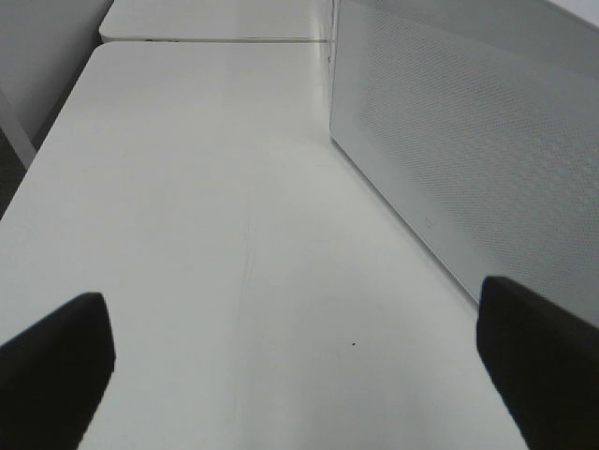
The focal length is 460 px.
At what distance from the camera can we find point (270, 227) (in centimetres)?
45.4

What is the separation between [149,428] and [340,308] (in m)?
0.17

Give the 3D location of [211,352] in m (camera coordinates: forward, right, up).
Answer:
(0.369, -0.068, -0.118)

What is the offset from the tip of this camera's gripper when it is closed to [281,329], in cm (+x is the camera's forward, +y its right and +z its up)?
(26.0, -1.4, -7.1)

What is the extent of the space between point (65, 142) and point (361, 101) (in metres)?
0.35

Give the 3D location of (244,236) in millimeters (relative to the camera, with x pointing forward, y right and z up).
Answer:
(447, -51, -31)

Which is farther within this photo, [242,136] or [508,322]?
[242,136]

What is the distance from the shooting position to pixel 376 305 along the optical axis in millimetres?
395

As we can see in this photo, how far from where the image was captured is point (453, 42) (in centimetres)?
31.5

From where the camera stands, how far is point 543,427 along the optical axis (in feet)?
0.32

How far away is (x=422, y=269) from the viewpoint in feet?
1.38

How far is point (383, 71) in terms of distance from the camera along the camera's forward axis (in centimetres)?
39.7

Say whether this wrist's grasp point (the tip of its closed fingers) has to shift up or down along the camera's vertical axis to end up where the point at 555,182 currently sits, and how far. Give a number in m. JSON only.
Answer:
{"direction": "up", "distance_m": 0.045}

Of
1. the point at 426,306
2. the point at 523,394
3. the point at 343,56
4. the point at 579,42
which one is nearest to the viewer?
the point at 523,394

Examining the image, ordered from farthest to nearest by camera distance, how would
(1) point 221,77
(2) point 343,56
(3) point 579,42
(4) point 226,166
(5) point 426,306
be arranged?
(1) point 221,77
(4) point 226,166
(2) point 343,56
(5) point 426,306
(3) point 579,42

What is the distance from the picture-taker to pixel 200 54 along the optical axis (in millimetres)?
667

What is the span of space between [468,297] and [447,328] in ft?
0.12

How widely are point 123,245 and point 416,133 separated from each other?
0.29m

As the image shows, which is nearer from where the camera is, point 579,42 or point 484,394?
point 579,42

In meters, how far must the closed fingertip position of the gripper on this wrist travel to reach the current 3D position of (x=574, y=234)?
0.23

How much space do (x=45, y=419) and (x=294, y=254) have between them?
343 mm

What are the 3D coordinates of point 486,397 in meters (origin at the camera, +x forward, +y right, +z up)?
(0.344, 0.139, -0.142)

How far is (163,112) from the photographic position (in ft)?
1.90

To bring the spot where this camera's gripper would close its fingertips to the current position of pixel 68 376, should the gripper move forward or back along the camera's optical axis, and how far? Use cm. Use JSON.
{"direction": "back", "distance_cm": 2.1}

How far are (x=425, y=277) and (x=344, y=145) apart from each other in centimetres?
17.4

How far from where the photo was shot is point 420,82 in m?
0.36

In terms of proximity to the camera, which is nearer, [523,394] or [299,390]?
[523,394]
